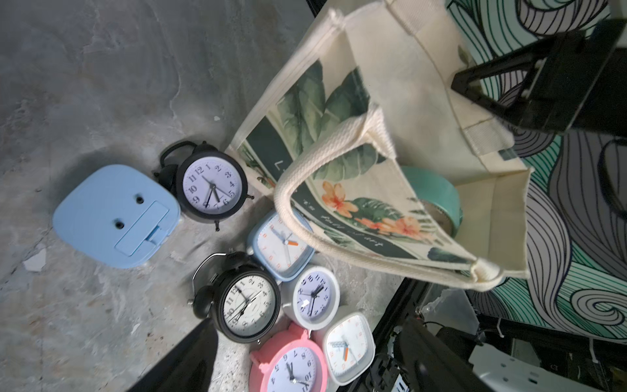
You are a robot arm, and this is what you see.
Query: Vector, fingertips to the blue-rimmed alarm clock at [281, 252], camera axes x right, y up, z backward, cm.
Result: (-4.2, -2.4, -23.7)
